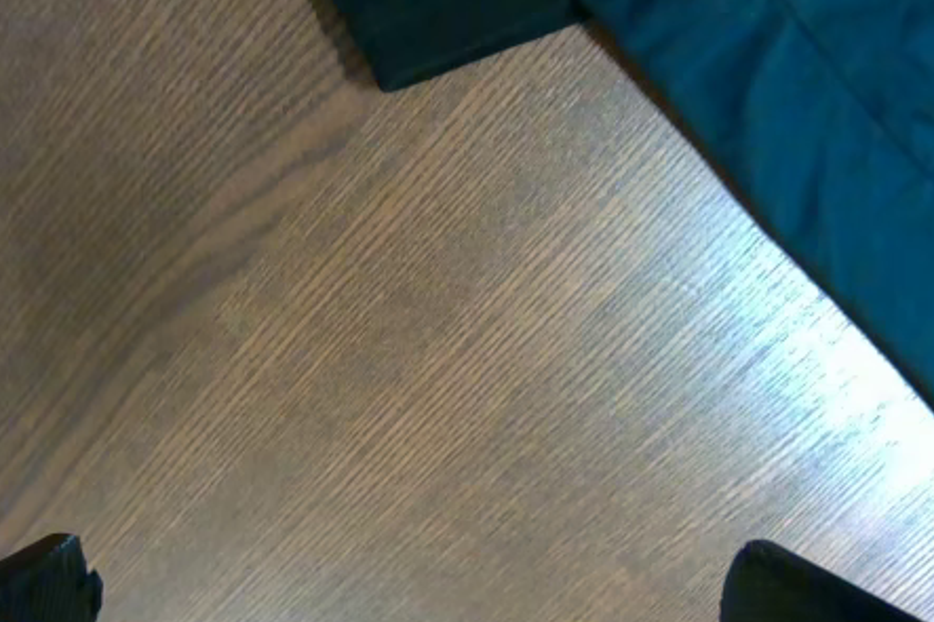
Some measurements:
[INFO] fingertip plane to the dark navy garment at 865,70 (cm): 16
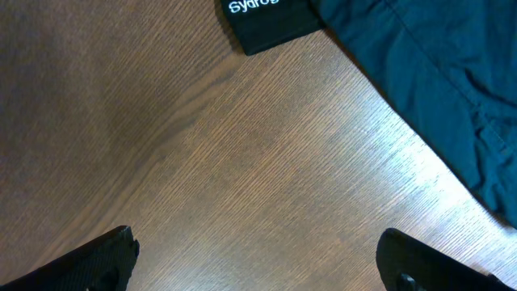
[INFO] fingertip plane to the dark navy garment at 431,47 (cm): 16
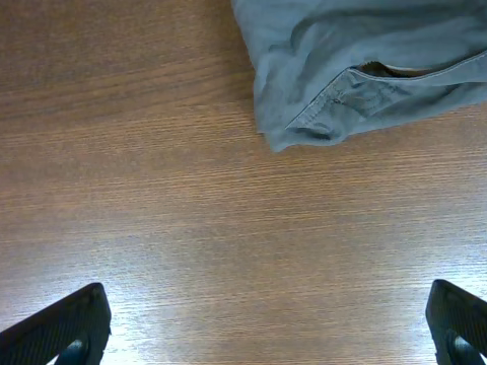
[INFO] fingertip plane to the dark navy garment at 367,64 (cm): 14
